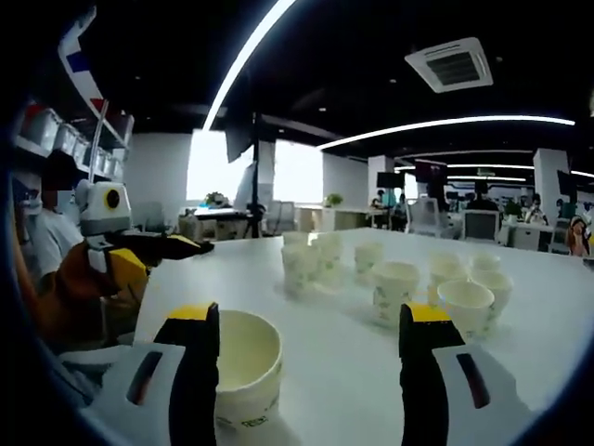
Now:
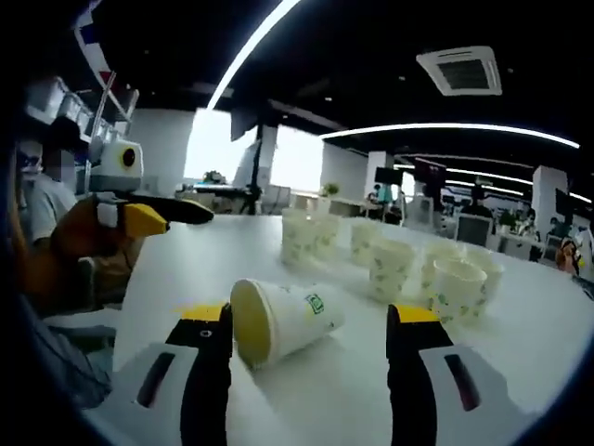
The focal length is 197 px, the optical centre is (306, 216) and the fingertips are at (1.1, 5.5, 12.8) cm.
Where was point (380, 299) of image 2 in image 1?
[385, 325]
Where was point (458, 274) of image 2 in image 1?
[464, 303]
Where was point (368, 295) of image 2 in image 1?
[373, 322]
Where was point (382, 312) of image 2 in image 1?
[388, 337]
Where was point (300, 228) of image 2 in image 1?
[301, 256]
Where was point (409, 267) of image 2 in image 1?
[414, 290]
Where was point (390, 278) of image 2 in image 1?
[394, 304]
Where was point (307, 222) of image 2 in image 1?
[309, 248]
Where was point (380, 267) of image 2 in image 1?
[383, 295]
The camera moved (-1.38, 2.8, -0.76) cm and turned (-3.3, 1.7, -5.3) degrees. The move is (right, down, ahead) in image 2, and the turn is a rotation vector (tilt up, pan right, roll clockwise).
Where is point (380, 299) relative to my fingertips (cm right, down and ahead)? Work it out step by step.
Match in image 1: (385, 325)
Lens distortion: too large to triangulate
Depth by eye ≈ 24.3 cm
Right of the camera ≈ 10.2 cm
Down from the camera ≈ 11.6 cm
From the fingertips = (right, down, depth) - fingertips = (10.2, 11.6, 24.3) - (1.1, 5.5, 12.8) = (9.1, 6.1, 11.5) cm
Would closing now pinch that exact spot? no
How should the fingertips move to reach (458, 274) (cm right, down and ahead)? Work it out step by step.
Match in image 1: (464, 303)
Lens distortion: too large to triangulate
Depth by eye ≈ 18.3 cm
Right of the camera ≈ 19.0 cm
Down from the camera ≈ 7.3 cm
From the fingertips = (right, down, depth) - fingertips = (19.0, 7.3, 18.3) - (1.1, 5.5, 12.8) = (17.9, 1.8, 5.5) cm
Would closing now pinch that exact spot? no
